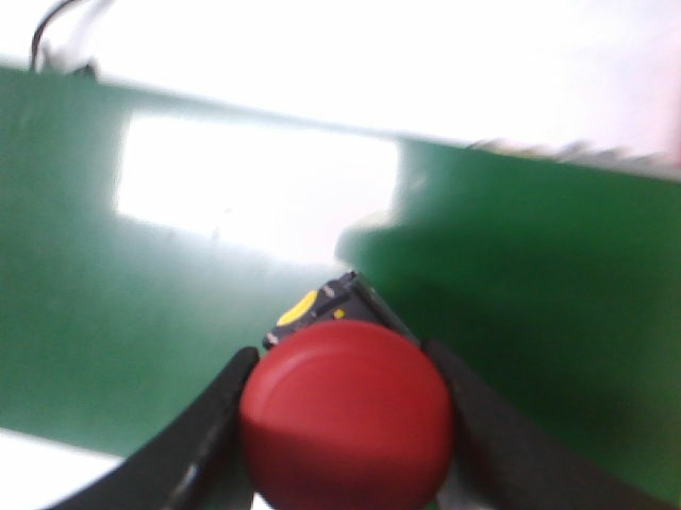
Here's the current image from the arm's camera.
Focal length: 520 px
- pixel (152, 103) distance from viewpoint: 0.214 m
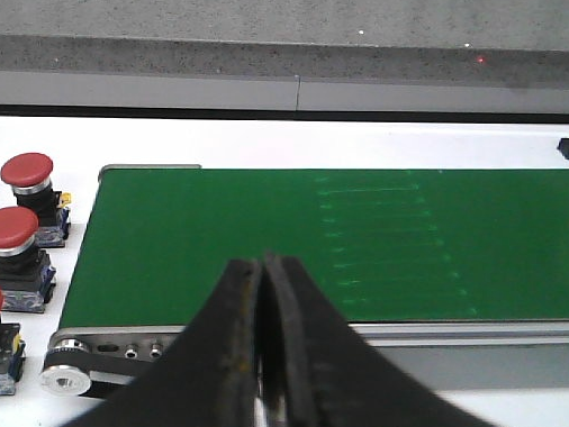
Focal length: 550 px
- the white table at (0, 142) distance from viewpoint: 0.553 m
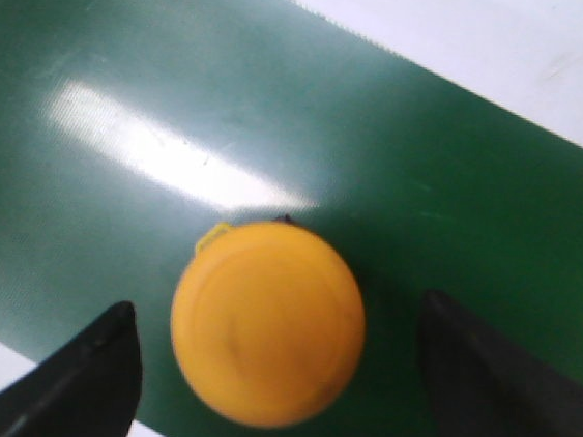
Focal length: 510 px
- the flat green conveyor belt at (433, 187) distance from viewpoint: 0.175 m
